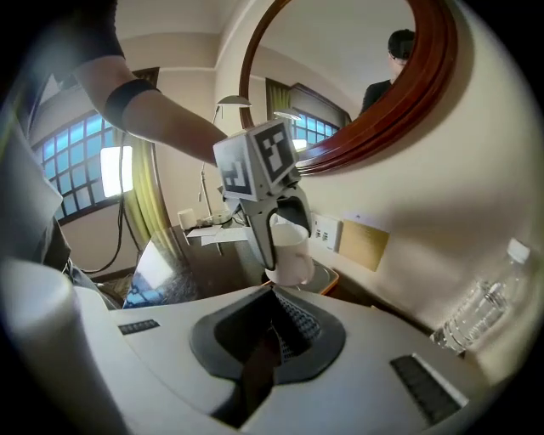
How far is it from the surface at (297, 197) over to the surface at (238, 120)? 72.7cm
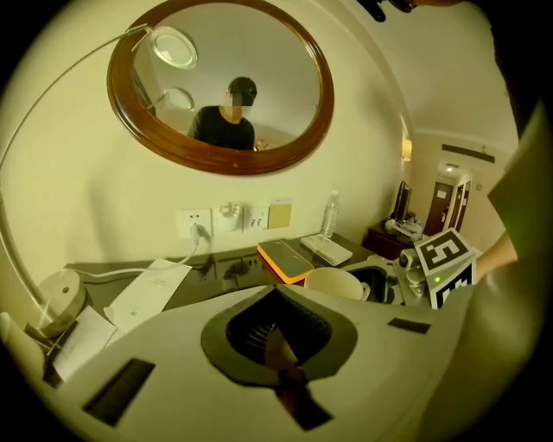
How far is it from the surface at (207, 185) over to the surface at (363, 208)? 104.2cm
